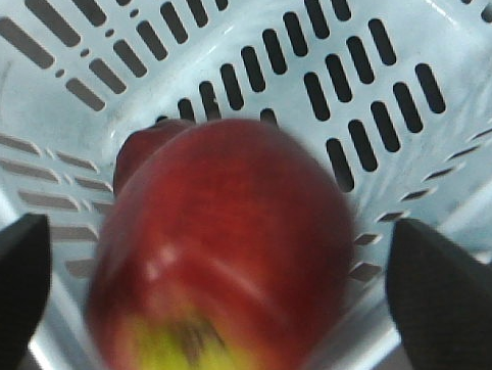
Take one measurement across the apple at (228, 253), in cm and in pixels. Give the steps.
Physical size ~ 6.9 cm
Edges: (96, 253), (351, 253)
Size in pixels = 351 - 96 = 255 px
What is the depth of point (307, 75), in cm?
31.7
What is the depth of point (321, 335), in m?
0.131
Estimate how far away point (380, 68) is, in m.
0.312
